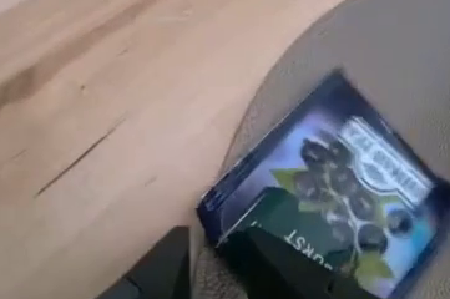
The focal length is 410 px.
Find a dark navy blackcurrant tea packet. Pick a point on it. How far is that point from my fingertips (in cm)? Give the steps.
Where the fingertips would meet: pixel (219, 247), depth: about 11.0 cm
Dark navy blackcurrant tea packet: pixel (332, 185), depth: about 12.4 cm
Forward = object depth - fingertip depth = 12.4 - 11.0 = 1.4 cm
Right of the fingertips: about 3.6 cm
Down from the fingertips: about -1.6 cm
Distance = sqrt(forward^2 + right^2 + down^2) = sqrt(1.4^2 + 3.6^2 + (-1.6)^2) = 4.2 cm
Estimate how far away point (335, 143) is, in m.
0.129
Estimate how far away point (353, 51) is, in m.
0.152
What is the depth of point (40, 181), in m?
0.106
